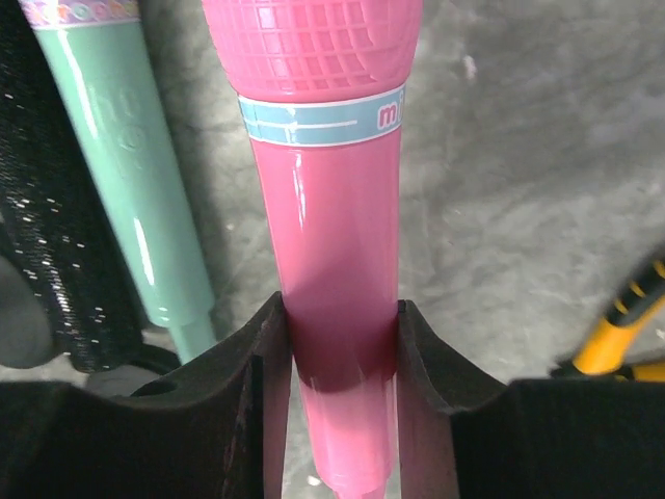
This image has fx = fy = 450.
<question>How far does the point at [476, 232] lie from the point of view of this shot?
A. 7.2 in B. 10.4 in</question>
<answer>A.</answer>
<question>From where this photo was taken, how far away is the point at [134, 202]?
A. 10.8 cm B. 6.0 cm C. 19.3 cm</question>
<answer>C.</answer>
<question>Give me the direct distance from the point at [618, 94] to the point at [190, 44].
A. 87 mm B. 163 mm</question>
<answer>B.</answer>
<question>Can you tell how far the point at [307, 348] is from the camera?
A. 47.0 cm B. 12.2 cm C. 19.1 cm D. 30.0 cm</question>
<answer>B.</answer>
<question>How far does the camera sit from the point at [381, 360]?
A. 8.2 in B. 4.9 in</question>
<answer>B.</answer>
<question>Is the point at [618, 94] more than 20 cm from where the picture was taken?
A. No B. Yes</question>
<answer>A.</answer>
